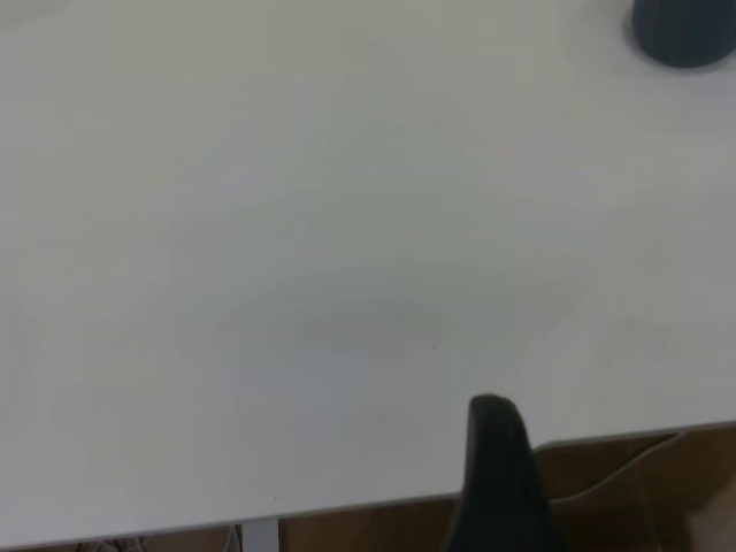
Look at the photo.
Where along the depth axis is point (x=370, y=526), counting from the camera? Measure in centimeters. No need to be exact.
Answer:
Looks like 123 cm.
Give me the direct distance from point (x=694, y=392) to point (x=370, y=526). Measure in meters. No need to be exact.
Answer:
About 0.86 m, straight-line.
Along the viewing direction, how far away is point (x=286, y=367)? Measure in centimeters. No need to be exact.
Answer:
It's roughly 49 cm from the lens.
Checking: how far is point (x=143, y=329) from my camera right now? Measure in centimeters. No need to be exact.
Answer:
It's 51 cm away.
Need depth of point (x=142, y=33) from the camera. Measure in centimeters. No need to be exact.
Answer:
Close to 63 cm.
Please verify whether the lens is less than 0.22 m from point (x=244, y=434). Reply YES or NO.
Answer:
NO.
